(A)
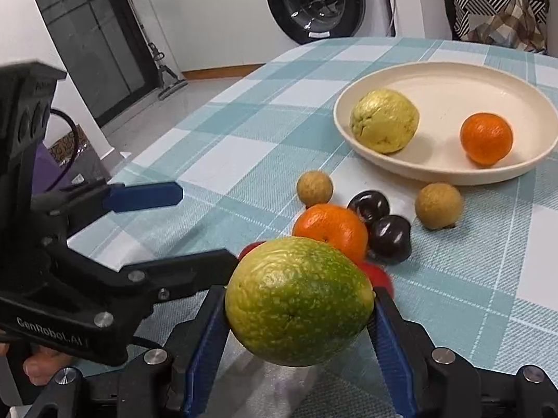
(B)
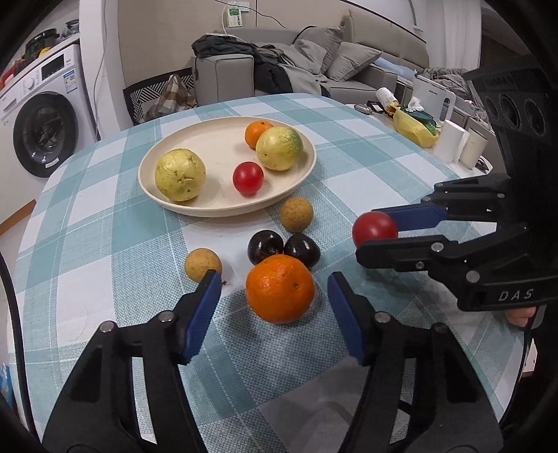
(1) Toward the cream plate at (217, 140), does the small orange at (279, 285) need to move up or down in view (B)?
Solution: up
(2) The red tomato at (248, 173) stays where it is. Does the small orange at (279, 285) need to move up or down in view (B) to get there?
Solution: up
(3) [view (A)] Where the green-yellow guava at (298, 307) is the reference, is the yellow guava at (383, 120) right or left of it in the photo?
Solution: right
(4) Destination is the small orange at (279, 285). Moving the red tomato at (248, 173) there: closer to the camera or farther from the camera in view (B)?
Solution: closer
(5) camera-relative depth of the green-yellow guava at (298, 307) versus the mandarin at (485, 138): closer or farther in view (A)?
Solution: closer
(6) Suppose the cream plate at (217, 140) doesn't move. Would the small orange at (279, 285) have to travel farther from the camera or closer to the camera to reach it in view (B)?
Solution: farther
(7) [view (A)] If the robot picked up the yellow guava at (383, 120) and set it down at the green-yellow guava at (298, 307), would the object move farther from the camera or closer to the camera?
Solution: closer
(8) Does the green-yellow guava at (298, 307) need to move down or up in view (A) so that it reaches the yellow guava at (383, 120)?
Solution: up
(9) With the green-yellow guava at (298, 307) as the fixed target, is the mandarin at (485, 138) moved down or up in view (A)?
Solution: down
